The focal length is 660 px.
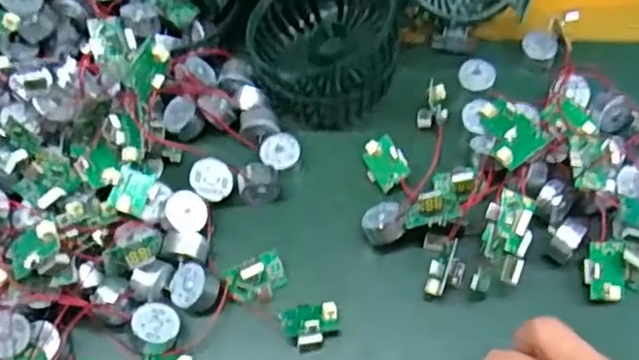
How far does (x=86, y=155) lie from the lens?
387 millimetres

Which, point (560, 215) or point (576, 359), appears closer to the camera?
point (576, 359)

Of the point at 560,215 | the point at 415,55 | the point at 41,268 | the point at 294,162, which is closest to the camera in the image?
the point at 41,268

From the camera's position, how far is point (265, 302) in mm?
361

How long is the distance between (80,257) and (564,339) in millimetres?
242

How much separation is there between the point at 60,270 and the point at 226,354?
92 millimetres

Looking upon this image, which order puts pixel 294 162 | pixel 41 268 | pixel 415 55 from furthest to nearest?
pixel 415 55 > pixel 294 162 > pixel 41 268

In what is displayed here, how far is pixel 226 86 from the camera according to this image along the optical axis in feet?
1.401

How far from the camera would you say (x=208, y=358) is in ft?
1.144

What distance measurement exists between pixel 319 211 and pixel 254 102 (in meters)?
0.077

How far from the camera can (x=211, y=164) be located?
1.284 ft

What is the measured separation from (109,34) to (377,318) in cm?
23.4

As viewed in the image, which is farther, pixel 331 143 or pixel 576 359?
pixel 331 143

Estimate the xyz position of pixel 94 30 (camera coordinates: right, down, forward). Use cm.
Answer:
(-13.0, -8.7, 41.2)

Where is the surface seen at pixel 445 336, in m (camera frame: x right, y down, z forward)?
(0.067, 0.083, 0.342)

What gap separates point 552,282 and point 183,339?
0.202m

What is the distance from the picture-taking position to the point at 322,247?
380 millimetres

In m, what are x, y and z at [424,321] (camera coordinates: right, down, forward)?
(0.057, 0.076, 0.349)

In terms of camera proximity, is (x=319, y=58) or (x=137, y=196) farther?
(x=319, y=58)

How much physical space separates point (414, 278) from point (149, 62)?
0.607ft

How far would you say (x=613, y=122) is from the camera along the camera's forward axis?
1.289 feet

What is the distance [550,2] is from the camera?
19.41 inches

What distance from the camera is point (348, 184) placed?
1.305 ft
